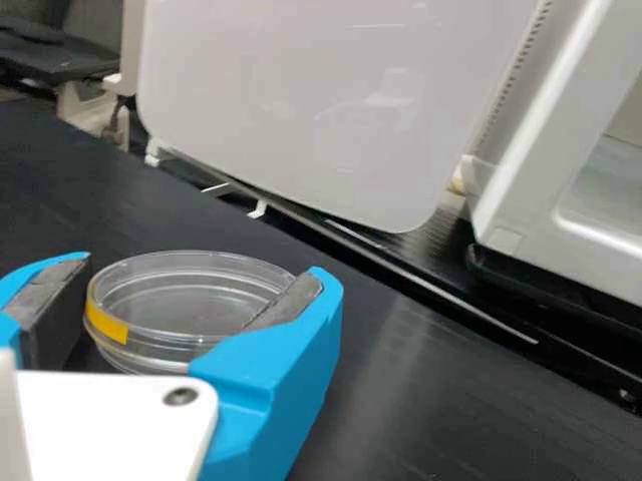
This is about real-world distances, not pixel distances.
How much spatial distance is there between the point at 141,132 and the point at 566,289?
2.027 feet

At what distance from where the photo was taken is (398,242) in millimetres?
376

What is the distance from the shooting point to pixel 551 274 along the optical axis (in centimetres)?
32.3

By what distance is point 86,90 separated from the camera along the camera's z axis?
0.60 metres

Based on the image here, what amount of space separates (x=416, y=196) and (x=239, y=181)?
0.15 m

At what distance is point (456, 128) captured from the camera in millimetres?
317

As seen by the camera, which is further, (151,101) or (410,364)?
(151,101)

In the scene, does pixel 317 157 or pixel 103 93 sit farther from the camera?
pixel 103 93

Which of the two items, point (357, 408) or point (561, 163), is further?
point (561, 163)

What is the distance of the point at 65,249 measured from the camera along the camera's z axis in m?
0.27

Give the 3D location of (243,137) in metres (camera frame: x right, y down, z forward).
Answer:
(-0.063, -0.083, 0.366)

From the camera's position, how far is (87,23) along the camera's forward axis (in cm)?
104.0

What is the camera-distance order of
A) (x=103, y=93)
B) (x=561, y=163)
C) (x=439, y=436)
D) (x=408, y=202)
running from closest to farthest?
(x=439, y=436) → (x=561, y=163) → (x=408, y=202) → (x=103, y=93)

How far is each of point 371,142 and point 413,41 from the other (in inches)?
2.85

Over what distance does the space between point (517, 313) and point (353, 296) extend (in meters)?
0.13

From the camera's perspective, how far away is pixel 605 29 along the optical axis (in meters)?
0.24

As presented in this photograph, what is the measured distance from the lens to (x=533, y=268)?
0.32 meters

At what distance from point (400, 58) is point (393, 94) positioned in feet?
0.08

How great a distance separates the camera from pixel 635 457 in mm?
237

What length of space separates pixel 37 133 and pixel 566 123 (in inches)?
15.49

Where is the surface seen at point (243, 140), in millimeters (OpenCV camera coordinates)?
(-63, -81, 367)

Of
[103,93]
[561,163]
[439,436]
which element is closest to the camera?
[439,436]

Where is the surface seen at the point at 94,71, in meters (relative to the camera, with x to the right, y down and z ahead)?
(-0.283, -0.210, 0.568)
